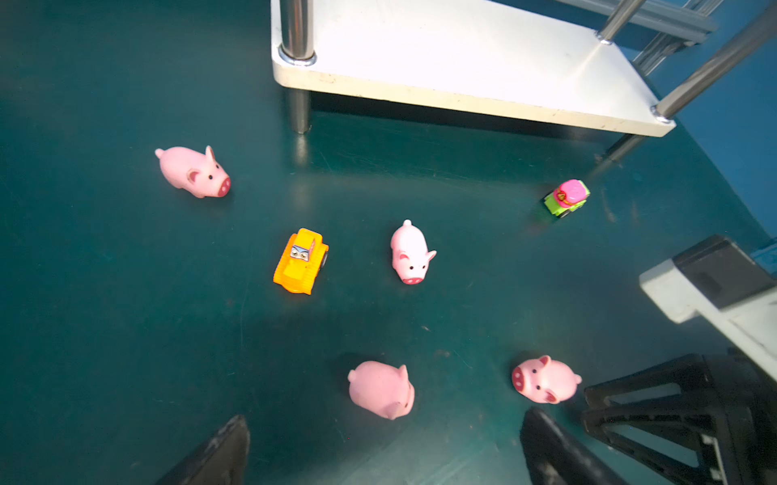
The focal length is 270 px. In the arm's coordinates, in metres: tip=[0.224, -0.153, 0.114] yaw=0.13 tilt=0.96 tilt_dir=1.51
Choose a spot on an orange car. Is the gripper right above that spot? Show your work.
Orange car: at (303, 258)
Spot straight below the gripper: (339, 422)
Gap right in the image ≈ -0.036 m
Gap up in the image ≈ 0.097 m
Image right, in the arm's axes = (cos(yaw), sin(yaw)) = (cos(0.13), sin(0.13)) = (0.992, 0.130)
Image up, in the arm's axes = (-sin(yaw), cos(yaw)) = (-0.130, 0.992)
Move = gap right × image right + gap up × image up = -0.036 × (0.992, 0.130) + 0.097 × (-0.130, 0.992) = (-0.048, 0.092) m
Target = tip + move = (0.224, -0.153) + (-0.048, 0.092) = (0.176, -0.061) m
Distance to move = √((-0.048)² + 0.092²) = 0.104 m
Lined up (within 0.02 m)? 0.104 ≥ 0.02, so no
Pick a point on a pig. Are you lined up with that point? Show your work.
Pig: at (192, 170)
Spot straight below the gripper: (339, 422)
Gap right in the image ≈ -0.123 m
Gap up in the image ≈ 0.157 m
Image right, in the arm's axes = (cos(yaw), sin(yaw)) = (cos(0.13), sin(0.13)) = (0.992, 0.130)
Image up, in the arm's axes = (-sin(yaw), cos(yaw)) = (-0.130, 0.992)
Move = gap right × image right + gap up × image up = -0.123 × (0.992, 0.130) + 0.157 × (-0.130, 0.992) = (-0.142, 0.140) m
Target = tip + move = (0.224, -0.153) + (-0.142, 0.140) = (0.082, -0.013) m
Distance to move = √((-0.142)² + 0.140²) = 0.199 m
Lined up (within 0.02 m)? 0.199 ≥ 0.02, so no
